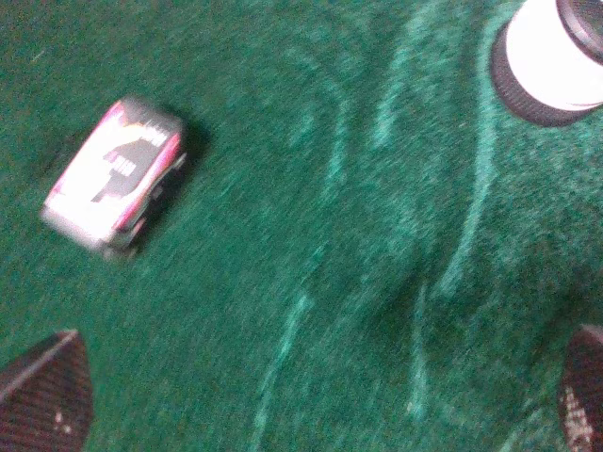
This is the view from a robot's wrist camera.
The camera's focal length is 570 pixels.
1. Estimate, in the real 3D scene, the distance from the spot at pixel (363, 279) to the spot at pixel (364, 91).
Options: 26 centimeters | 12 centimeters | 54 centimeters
12 centimeters
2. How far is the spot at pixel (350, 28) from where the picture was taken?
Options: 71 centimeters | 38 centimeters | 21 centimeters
38 centimeters
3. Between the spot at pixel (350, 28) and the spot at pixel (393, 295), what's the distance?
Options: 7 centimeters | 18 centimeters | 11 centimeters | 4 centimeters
18 centimeters
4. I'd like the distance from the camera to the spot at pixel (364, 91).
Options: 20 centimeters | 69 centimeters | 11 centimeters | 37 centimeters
37 centimeters
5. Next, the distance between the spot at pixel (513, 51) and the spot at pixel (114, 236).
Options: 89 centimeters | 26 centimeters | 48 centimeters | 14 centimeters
26 centimeters
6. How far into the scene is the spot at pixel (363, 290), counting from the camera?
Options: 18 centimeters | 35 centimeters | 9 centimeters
35 centimeters
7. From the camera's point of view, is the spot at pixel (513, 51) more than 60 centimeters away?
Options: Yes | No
No
